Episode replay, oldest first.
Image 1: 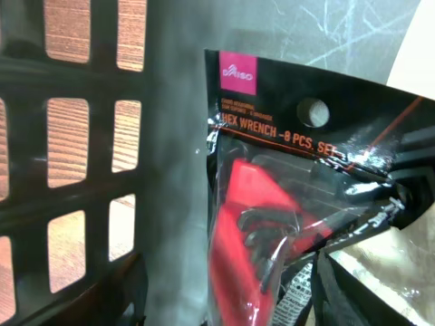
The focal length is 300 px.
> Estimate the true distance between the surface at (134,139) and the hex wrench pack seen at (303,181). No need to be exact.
6 centimeters
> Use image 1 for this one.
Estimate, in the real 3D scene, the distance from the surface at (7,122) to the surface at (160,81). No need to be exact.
5 centimeters
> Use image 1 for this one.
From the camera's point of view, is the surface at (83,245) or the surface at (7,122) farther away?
The surface at (83,245)
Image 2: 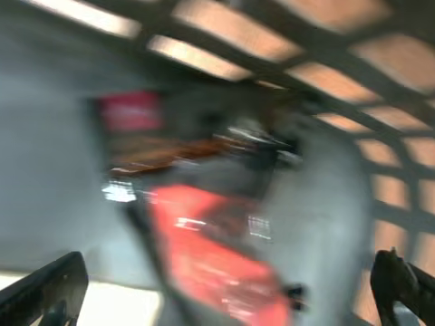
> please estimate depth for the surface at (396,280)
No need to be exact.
8 centimeters
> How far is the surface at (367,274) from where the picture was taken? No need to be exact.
15 centimeters
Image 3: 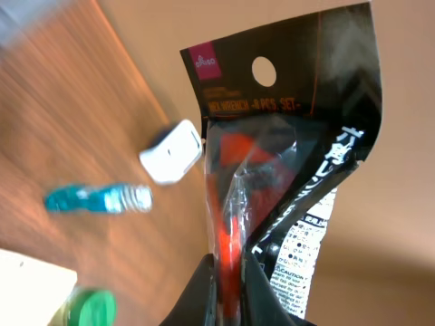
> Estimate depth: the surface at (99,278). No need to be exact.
53 centimeters
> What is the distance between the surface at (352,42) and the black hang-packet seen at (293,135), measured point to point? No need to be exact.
4 centimeters
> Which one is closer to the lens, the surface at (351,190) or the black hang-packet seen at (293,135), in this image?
The black hang-packet seen at (293,135)
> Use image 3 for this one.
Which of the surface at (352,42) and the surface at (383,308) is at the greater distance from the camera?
The surface at (383,308)
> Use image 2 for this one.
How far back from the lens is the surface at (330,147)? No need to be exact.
15 centimeters
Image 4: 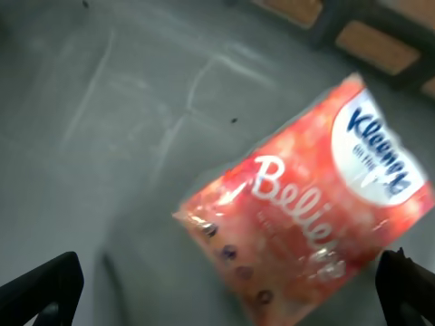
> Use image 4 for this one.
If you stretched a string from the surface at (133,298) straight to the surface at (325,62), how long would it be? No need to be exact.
12 centimeters
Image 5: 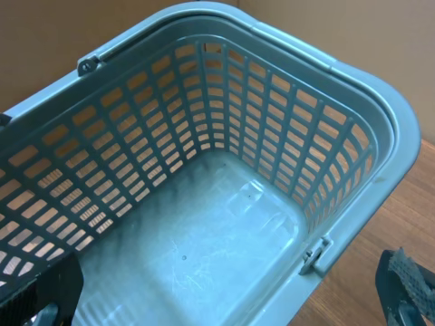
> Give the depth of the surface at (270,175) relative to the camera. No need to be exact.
47 centimeters
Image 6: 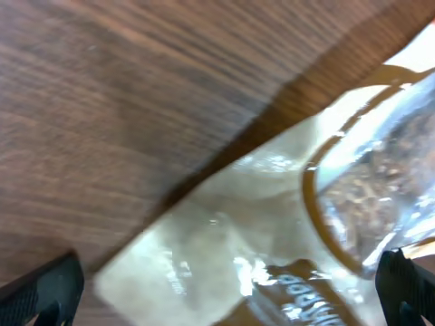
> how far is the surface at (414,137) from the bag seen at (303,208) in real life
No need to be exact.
6 centimeters
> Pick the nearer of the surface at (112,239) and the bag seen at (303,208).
The surface at (112,239)
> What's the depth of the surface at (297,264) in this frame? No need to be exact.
13 centimeters
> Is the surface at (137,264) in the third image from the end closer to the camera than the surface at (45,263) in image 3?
Yes
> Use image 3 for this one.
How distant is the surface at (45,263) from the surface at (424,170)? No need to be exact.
74 centimeters
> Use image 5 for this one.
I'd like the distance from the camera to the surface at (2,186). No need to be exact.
32 centimeters
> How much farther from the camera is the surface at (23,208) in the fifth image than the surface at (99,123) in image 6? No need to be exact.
27 centimeters
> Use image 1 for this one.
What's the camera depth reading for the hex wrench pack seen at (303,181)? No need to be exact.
10 centimeters
